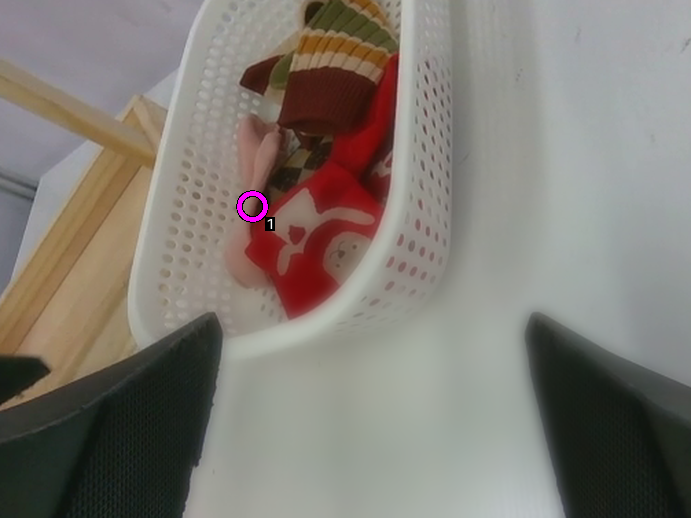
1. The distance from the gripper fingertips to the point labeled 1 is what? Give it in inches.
roughly 9.9 inches
